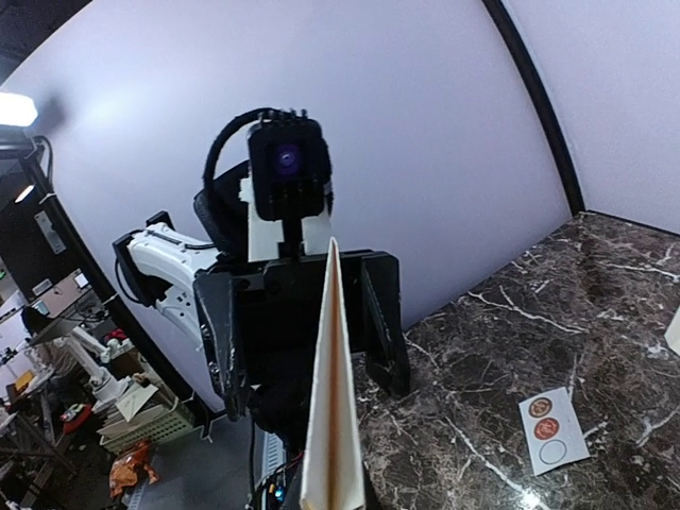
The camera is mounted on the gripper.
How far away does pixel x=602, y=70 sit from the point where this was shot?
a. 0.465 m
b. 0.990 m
a. 0.465 m
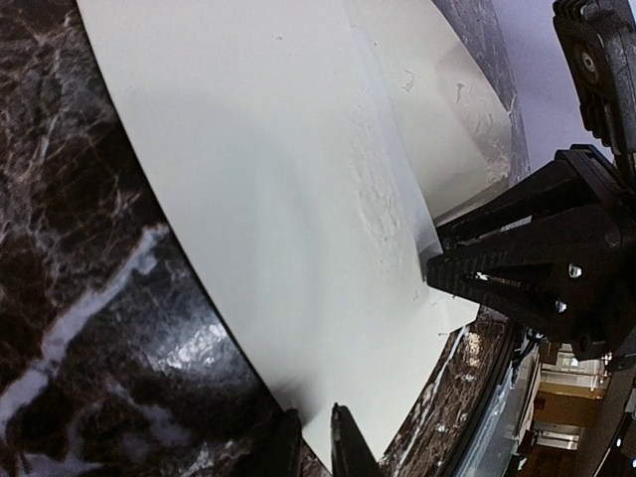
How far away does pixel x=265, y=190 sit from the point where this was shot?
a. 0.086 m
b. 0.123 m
a. 0.086 m
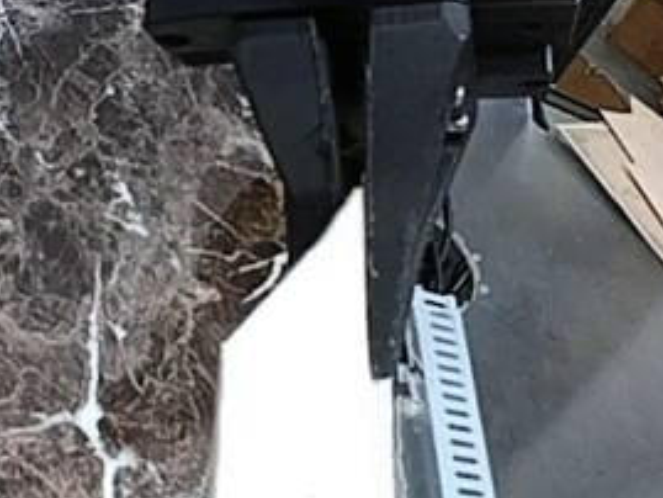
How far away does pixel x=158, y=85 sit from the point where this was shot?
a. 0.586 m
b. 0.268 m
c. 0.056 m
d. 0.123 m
a. 0.586 m
